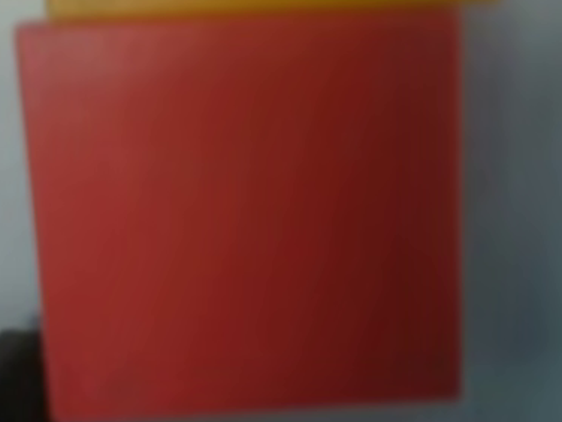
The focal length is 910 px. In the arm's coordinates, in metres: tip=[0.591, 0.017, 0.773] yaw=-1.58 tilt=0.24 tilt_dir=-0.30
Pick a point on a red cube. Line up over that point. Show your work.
Red cube: at (245, 219)
Where the gripper would land: (304, 342)
Error right in the picture ≈ -0.010 m
Error up in the picture ≈ 0.026 m
Picture right, in the arm's axes = (cos(yaw), sin(yaw)) = (cos(-1.58), sin(-1.58)) = (-0.009, -1.000)
Picture up, in the arm's axes = (-sin(yaw), cos(yaw)) = (1.000, -0.009)
Move = error right * picture right + error up * picture up = -0.010 * (-0.009, -1.000) + 0.026 * (1.000, -0.009) = (0.026, 0.010) m
New position = tip + move = (0.591, 0.017) + (0.026, 0.010) = (0.617, 0.027) m
Length of the move = sqrt(0.026^2 + 0.010^2) = 0.028 m
Lined up before the move (within 0.02 m)? 0.028 >= 0.02, so no
